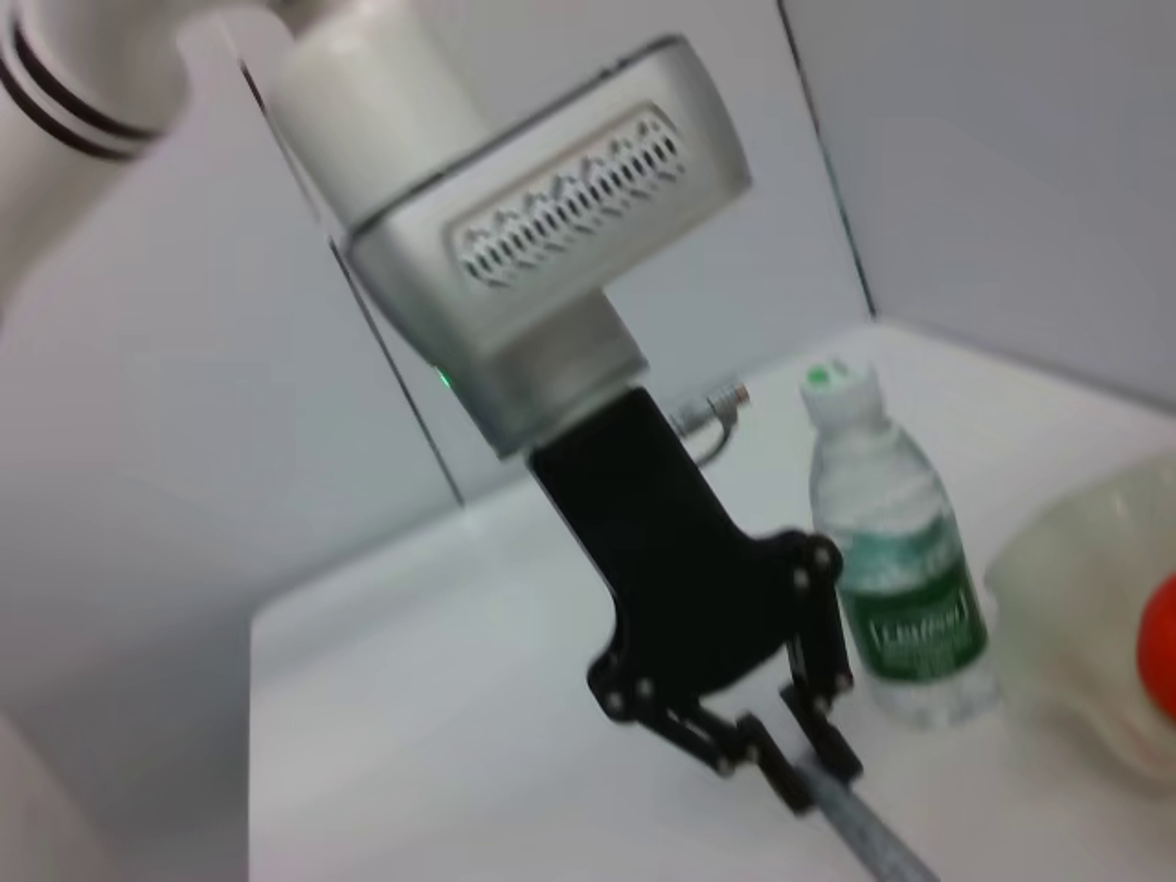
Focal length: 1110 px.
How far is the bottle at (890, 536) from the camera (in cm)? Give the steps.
True size ≈ 17.5 cm
Endpoints: (833, 361), (951, 723)
Size in pixels = √((951 - 833)² + (723 - 361)²) = 381 px
Distance from the camera = focal length × true size / size in pixels = 1110 × 17.5 / 381 = 51.0 cm
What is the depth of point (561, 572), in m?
0.773
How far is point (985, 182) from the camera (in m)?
0.743
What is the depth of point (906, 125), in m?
0.798
